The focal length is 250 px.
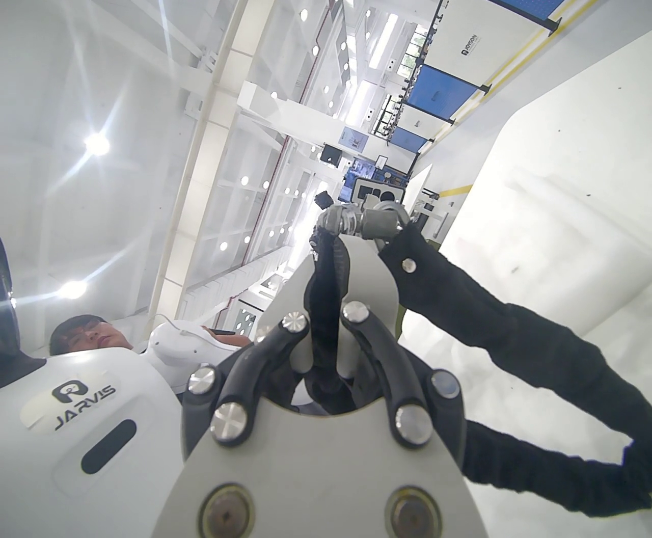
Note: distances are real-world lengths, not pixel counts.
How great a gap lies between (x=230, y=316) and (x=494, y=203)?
5465 millimetres

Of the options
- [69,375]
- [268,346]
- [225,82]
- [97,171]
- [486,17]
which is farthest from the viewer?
[225,82]

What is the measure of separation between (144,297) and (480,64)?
5.96 meters

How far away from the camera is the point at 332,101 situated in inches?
226.18

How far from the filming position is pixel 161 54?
2.71 meters

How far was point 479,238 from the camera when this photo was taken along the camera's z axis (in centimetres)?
45.8

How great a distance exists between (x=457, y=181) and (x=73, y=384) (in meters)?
3.49

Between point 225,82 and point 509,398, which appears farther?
point 225,82

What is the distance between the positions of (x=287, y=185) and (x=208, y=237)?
7.043 ft

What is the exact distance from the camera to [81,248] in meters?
2.79

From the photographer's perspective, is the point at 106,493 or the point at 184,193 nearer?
the point at 106,493

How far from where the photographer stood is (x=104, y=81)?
7.618 feet

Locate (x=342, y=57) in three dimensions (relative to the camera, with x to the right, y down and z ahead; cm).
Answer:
(41.0, -458.7, 536.1)

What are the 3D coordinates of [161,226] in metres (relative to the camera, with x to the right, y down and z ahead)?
(-2.536, -0.513, 3.713)

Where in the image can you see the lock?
(378, 220)

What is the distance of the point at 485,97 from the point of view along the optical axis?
10.439 ft

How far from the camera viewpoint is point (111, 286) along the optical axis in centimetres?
335.2

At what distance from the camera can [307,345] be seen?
0.286 feet
